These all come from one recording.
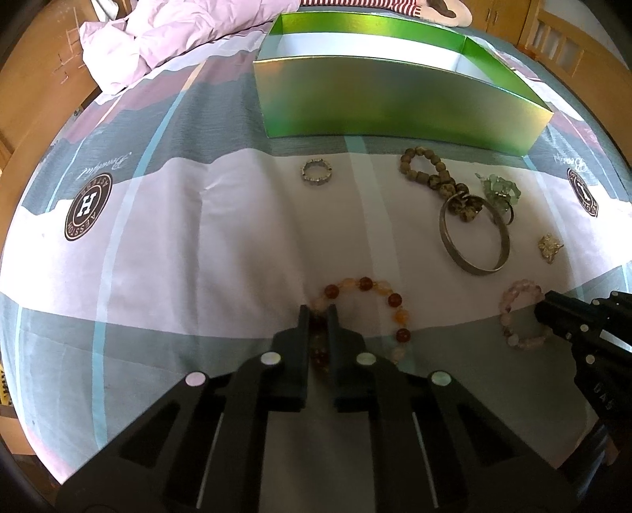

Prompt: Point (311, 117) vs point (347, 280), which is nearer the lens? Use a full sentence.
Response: Of point (311, 117) and point (347, 280), the shallower in depth is point (347, 280).

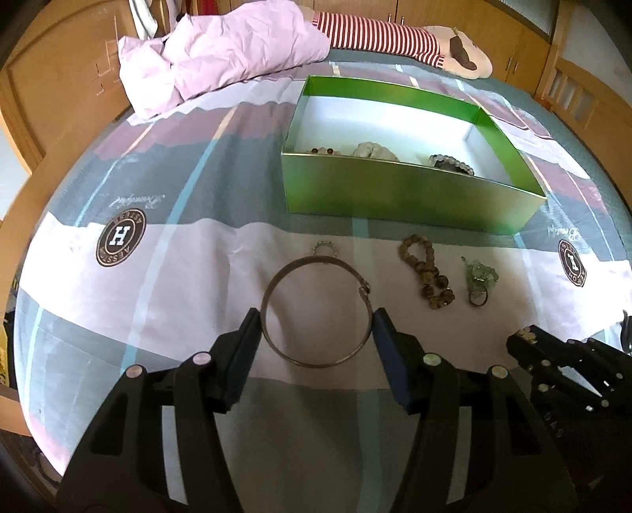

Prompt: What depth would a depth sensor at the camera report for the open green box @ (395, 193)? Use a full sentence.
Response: Relative to the camera, the open green box @ (395, 193) sits at a depth of 19.9 centimetres.

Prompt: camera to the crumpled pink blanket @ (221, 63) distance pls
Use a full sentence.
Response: In camera coordinates, the crumpled pink blanket @ (221, 63) has a depth of 37.7 centimetres.

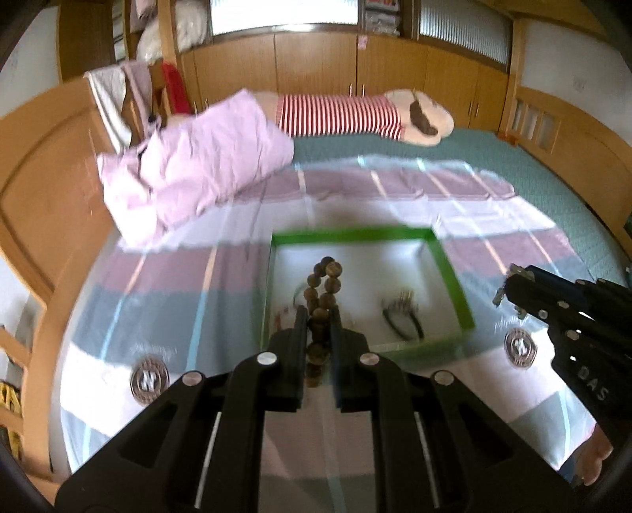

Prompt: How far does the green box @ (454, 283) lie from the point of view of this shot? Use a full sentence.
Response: In camera coordinates, the green box @ (454, 283) has a depth of 31.6 centimetres.

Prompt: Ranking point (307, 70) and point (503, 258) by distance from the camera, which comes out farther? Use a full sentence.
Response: Of point (307, 70) and point (503, 258), the more distant from the viewpoint is point (307, 70).

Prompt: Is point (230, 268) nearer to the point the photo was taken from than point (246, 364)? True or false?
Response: false

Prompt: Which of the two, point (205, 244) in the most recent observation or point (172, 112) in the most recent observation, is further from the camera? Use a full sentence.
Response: Of the two, point (205, 244) in the most recent observation and point (172, 112) in the most recent observation, the farther is point (172, 112) in the most recent observation.

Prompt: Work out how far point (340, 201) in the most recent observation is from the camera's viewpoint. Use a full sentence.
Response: Relative to the camera, point (340, 201) in the most recent observation sits at a depth of 56.6 centimetres.

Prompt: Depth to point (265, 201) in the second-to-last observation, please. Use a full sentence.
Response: Point (265, 201) in the second-to-last observation has a depth from the camera of 23.9 centimetres.

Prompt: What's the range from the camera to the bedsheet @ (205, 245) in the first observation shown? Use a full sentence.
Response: The distance between the lens and the bedsheet @ (205, 245) in the first observation shown is 14.2 centimetres.

